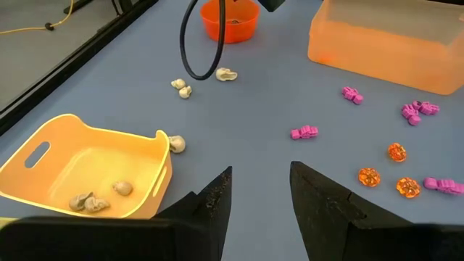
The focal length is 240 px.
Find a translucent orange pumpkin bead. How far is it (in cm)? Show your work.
Position in the image: (370, 176)
Opposite edges: (358, 177), (380, 177)
Size in pixels = 380 - 358 = 22 px
True size ≈ 2.5 cm
Distance = focal length · true size / size in pixels = 240 · 2.5 / 22 = 27.3 cm
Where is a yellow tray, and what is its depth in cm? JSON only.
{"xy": [94, 156], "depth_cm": 30.2}
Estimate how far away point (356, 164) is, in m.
0.295
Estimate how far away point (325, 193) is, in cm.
7.4
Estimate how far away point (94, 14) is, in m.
2.366
